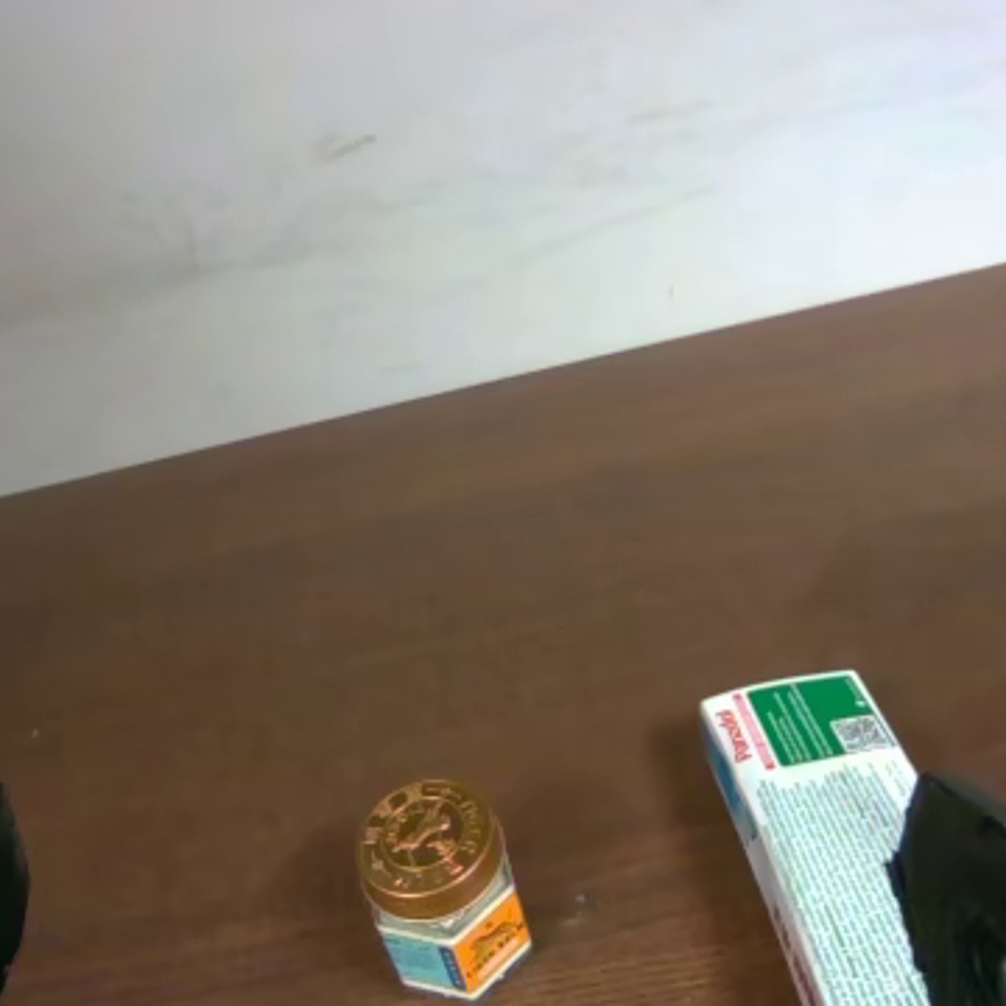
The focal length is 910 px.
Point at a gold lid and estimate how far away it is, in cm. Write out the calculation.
Location: (431, 836)
Edge pixels: (359, 849), (504, 849)
Size in pixels = 504 − 359 = 145 px
Real size ≈ 4.0 cm
Distance from the camera = focal length × real size / size in pixels = 910 × 4.0 / 145 = 25.1 cm
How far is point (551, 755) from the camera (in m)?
0.329
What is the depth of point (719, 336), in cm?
61.6
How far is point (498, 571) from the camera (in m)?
0.438
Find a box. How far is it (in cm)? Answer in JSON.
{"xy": [811, 767], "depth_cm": 26.3}
